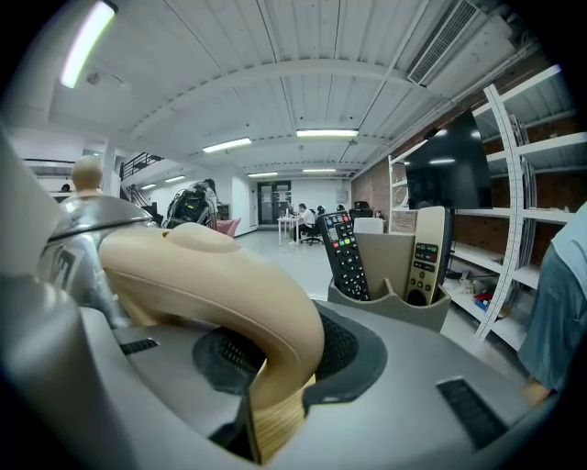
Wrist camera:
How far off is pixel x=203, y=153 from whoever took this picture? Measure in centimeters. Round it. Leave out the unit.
358

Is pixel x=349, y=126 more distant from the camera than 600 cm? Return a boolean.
false

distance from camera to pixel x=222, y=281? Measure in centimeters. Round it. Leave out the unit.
6

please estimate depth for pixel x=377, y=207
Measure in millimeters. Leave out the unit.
3775

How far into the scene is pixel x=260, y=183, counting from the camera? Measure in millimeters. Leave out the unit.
4932

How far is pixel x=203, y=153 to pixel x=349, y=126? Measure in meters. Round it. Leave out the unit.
4.21

